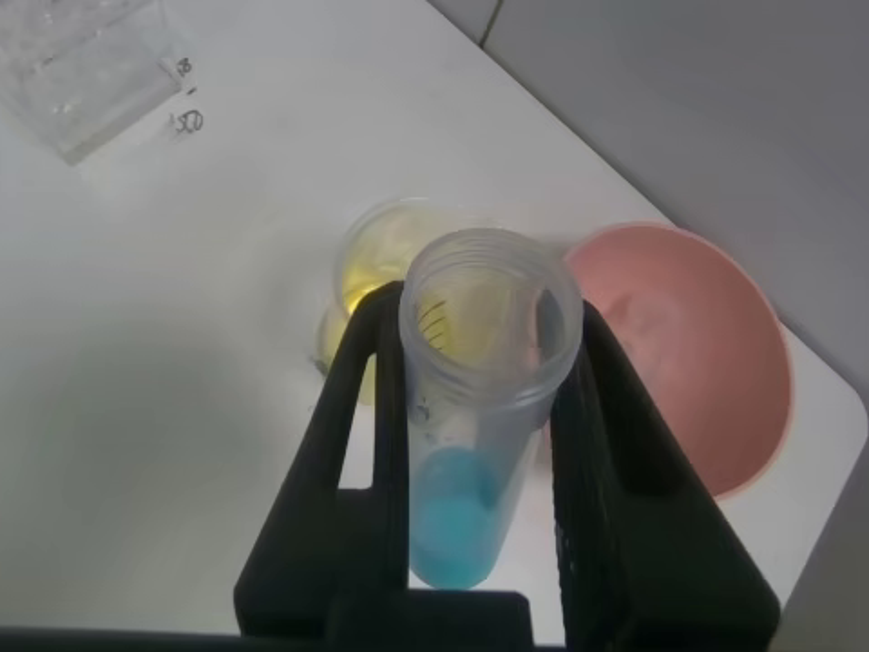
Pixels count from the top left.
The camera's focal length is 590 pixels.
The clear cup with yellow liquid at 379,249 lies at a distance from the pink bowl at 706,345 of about 219 mm.
